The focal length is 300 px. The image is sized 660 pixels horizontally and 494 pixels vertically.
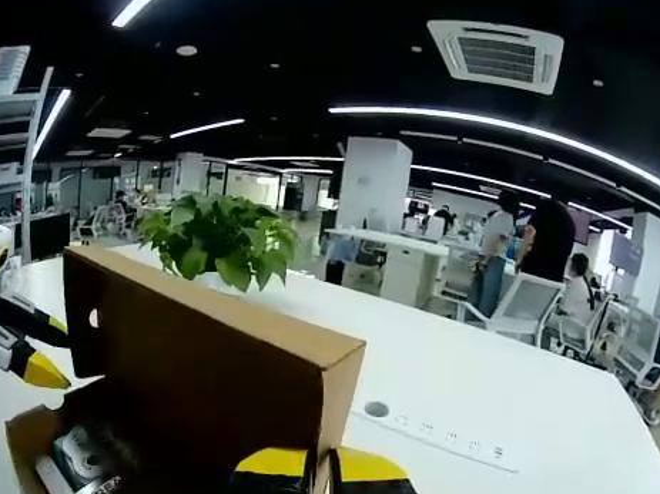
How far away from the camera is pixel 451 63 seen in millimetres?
2115

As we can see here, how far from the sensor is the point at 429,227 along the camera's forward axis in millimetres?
5536

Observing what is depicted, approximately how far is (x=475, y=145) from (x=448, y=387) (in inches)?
218.63

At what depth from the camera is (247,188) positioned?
587.0cm

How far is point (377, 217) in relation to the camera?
5582mm

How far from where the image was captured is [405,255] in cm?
317.9

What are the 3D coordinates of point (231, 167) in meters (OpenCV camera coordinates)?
(-1.978, -1.703, 5.835)

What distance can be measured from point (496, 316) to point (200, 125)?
574.2cm

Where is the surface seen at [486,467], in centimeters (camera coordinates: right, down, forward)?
(22.5, 29.1, 29.1)

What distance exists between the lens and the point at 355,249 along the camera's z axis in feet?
13.357

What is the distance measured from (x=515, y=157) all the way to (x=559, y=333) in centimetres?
394.4

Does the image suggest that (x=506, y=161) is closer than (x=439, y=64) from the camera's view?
No

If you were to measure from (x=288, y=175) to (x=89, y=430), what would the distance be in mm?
6059

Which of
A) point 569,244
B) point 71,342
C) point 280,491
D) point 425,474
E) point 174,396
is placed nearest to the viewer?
point 280,491

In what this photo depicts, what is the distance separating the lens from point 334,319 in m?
0.786

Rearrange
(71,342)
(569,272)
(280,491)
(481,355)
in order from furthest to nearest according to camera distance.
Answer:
1. (569,272)
2. (481,355)
3. (71,342)
4. (280,491)

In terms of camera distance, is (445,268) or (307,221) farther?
(307,221)

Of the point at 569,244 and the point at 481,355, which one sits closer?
the point at 481,355

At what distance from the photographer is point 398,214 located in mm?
5750

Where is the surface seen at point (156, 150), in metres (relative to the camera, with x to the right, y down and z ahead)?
(-3.825, -2.373, 5.756)

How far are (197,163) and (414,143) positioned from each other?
444.1 cm

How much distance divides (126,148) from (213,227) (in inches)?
268.40

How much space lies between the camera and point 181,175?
572.1 centimetres
